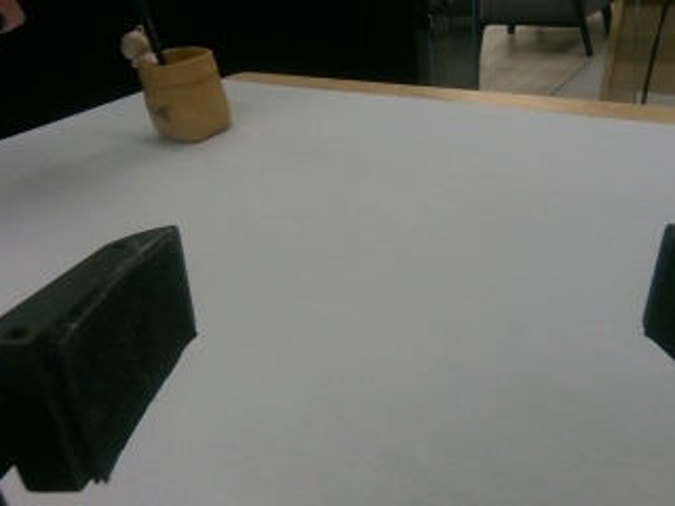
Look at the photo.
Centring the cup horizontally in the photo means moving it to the right.
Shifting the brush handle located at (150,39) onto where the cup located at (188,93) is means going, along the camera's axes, 4cm right, 5cm down and 0cm forward.
